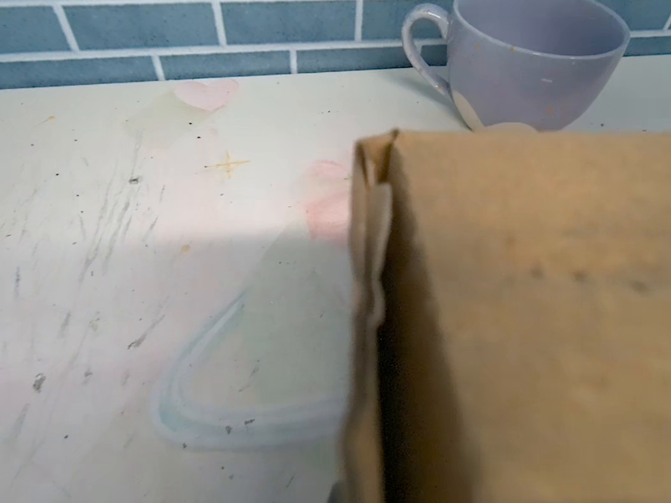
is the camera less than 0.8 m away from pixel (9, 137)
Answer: yes
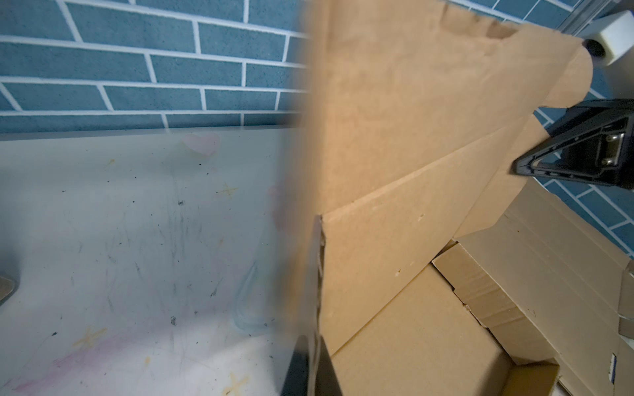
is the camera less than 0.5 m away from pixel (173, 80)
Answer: yes
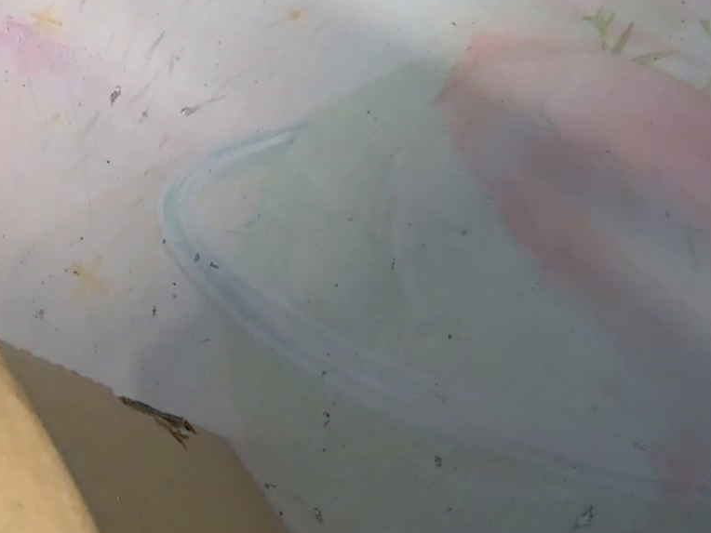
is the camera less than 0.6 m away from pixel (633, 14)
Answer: yes
